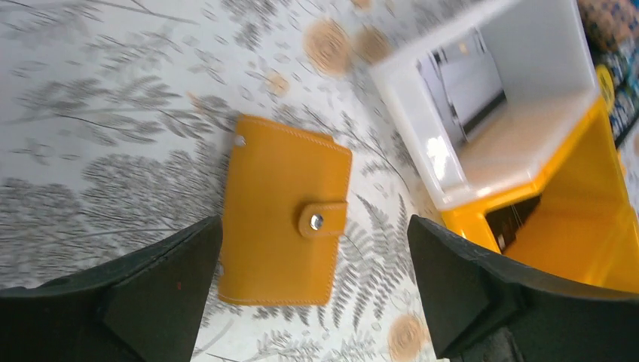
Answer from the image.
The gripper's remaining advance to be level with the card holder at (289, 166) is 5.4 cm.
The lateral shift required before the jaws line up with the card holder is 1.7 cm to the left.
